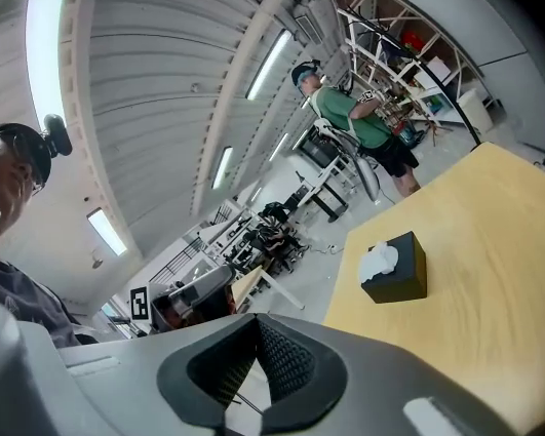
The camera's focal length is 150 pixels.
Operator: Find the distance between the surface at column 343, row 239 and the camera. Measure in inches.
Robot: Its depth is about 89.9 inches.
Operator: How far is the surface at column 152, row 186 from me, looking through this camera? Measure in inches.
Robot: 85.3 inches from the camera.
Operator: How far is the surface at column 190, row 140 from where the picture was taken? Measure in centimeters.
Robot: That's 228.5 centimeters.
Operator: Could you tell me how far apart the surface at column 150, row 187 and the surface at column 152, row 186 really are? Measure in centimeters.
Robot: roughly 3.9 centimeters
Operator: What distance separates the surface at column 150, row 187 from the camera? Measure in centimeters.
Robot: 214.2 centimeters.
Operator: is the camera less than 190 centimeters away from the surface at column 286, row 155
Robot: No
